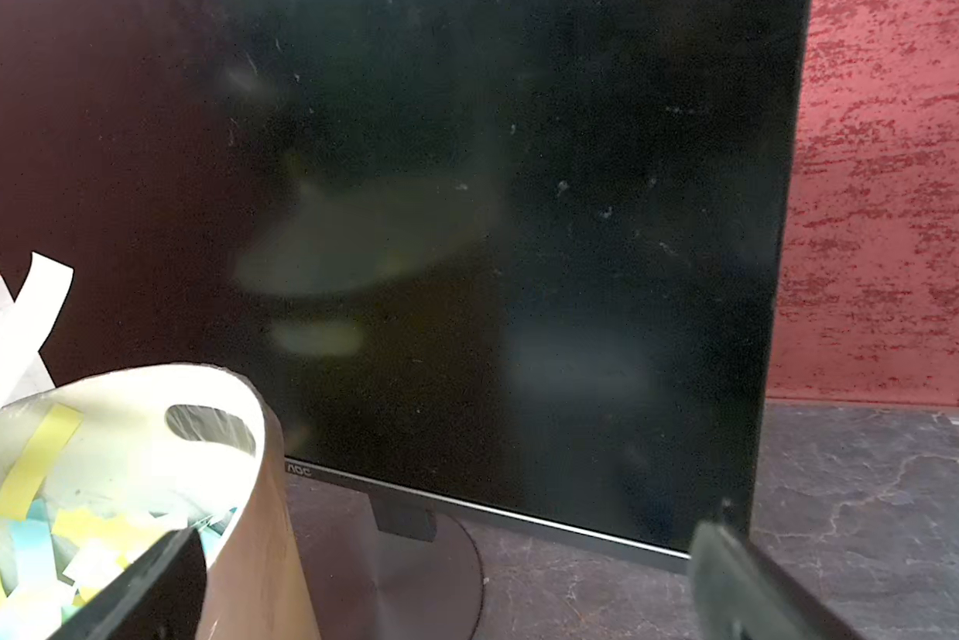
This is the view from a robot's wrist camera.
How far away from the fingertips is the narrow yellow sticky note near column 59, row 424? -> 36.5 centimeters
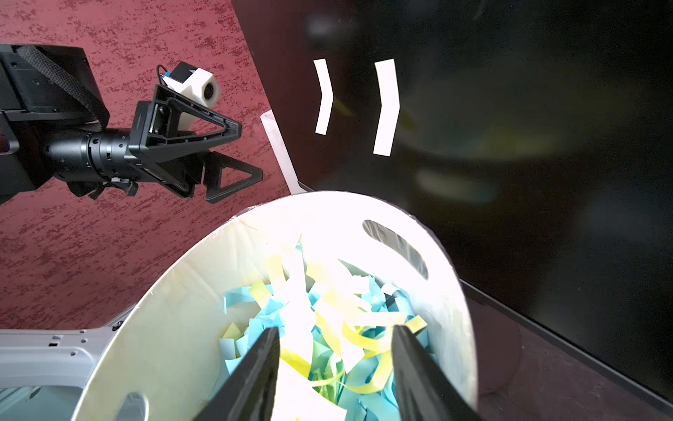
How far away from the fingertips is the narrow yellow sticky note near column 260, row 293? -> 23.9 centimeters
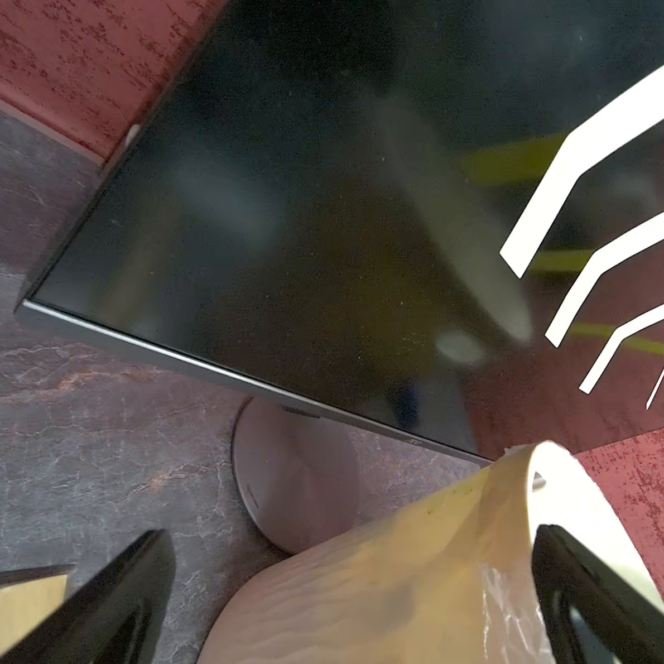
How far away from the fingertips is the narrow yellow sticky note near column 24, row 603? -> 28.4 centimeters
